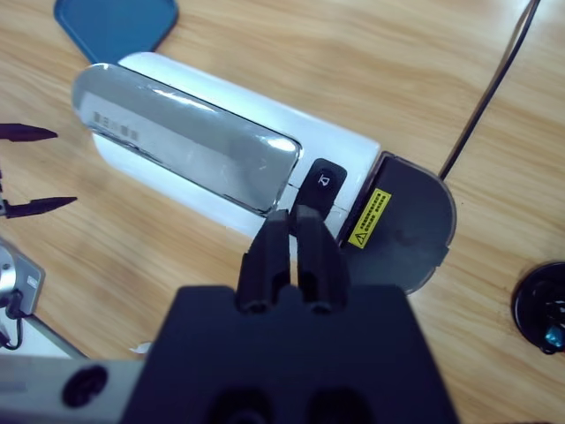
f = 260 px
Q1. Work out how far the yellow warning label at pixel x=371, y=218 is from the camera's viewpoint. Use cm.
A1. Around 20 centimeters.

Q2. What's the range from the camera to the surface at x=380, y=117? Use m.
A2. Around 0.35 meters.

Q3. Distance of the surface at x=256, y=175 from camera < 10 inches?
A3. Yes.

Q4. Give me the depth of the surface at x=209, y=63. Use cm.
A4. Around 40 centimeters.

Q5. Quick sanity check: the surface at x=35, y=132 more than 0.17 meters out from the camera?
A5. Yes.

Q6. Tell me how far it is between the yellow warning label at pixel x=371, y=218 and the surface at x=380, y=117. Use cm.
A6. Around 22 centimeters.

